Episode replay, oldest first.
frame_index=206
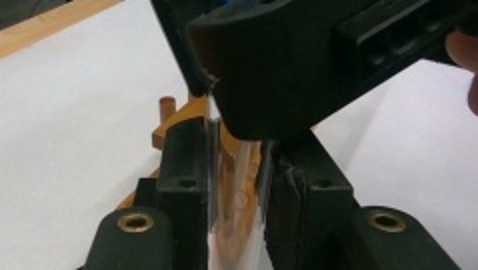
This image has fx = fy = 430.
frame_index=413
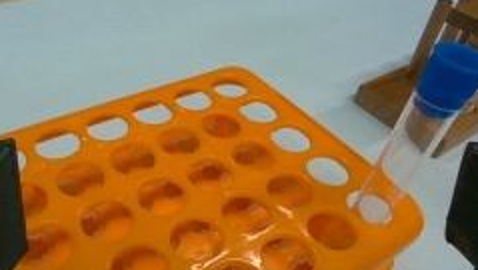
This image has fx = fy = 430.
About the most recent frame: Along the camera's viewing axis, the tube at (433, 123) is 14 centimetres out.
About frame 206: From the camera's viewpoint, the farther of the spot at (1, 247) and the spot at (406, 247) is the spot at (1, 247).
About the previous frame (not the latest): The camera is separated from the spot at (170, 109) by 25 centimetres.
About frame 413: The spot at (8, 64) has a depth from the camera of 29 centimetres.
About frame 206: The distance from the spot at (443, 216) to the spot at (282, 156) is 26 centimetres.
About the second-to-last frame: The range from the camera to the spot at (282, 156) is 8 centimetres.
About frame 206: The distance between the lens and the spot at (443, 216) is 30 centimetres.
